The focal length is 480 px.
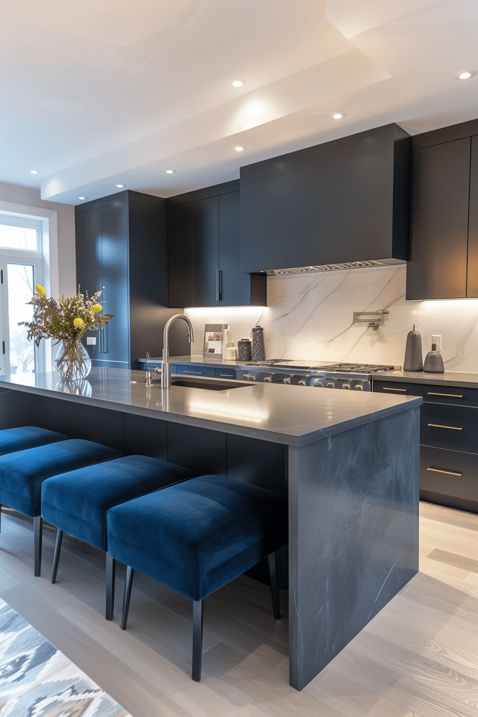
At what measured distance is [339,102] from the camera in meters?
2.92

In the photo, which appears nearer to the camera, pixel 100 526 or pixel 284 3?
pixel 100 526

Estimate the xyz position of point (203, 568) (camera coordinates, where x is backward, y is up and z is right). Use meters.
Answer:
(-1.48, -0.64, -0.11)

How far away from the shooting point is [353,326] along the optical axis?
4070 mm

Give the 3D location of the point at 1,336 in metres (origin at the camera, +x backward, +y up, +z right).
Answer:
(-5.38, 0.24, -2.64)

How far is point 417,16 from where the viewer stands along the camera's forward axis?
2.09 m

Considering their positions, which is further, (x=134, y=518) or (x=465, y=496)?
(x=465, y=496)

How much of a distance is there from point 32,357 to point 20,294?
746 mm

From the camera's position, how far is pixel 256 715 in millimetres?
1409

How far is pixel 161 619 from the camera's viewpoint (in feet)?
6.19

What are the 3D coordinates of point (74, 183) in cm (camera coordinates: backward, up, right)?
(-495, 179, -168)

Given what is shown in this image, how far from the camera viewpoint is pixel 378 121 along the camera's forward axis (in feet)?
10.5

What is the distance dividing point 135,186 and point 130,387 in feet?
10.1

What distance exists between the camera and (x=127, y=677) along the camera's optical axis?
1.57m

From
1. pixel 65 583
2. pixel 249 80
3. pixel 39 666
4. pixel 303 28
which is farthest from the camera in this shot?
pixel 249 80

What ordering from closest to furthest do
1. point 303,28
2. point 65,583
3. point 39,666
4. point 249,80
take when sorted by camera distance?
point 39,666
point 65,583
point 303,28
point 249,80

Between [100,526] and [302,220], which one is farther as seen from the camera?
[302,220]

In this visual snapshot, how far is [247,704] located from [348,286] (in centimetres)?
324

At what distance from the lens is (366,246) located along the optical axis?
3.41 metres

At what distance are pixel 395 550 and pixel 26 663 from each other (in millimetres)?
1453

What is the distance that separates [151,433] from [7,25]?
93.0 inches

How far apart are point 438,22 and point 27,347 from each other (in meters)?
5.01

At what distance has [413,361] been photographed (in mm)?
3512
